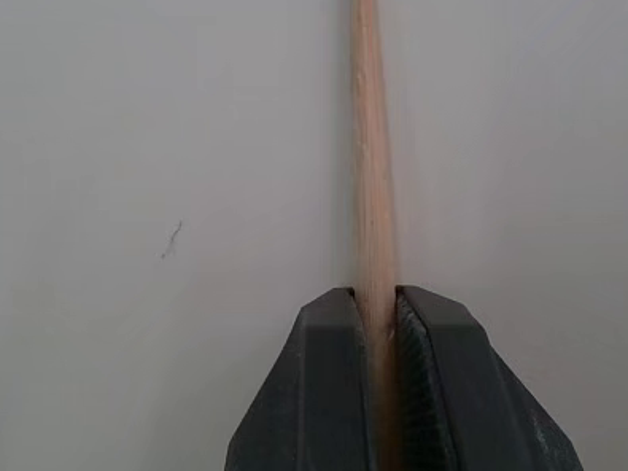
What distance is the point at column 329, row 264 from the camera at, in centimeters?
Approx. 11.0 cm

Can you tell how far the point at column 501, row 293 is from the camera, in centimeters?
Approx. 10.5 cm

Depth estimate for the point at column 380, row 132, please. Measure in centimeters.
Approx. 11.3 cm

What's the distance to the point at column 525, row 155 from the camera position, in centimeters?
Approx. 11.7 cm

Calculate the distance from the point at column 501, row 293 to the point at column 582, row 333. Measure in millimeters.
Approx. 14 mm

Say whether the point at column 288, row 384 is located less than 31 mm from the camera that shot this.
No

